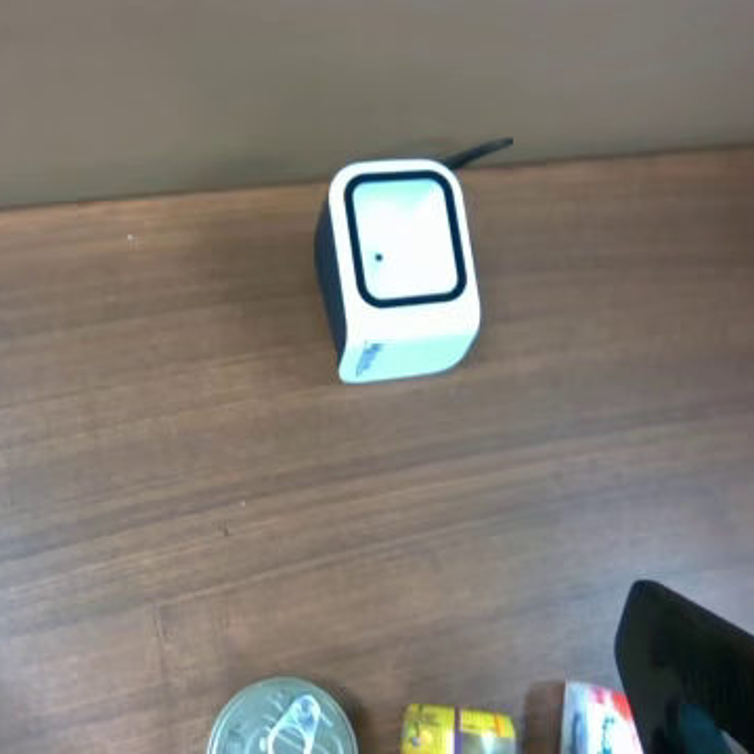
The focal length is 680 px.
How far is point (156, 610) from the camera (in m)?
0.384
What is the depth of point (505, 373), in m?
0.479
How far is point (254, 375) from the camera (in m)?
0.451
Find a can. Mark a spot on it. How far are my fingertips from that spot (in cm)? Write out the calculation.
Where the fingertips would meet: pixel (272, 619), depth ≈ 9.5 cm
Can: pixel (281, 719), depth ≈ 34.0 cm
Forward = object depth − fingertip depth = 34.0 − 9.5 = 24.5 cm
Right of the fingertips ≈ 0.2 cm
Down from the fingertips ≈ 13.7 cm
Total distance = √(forward² + right² + down²) = √(24.5² + 0.2² + 13.7²) = 28.1 cm
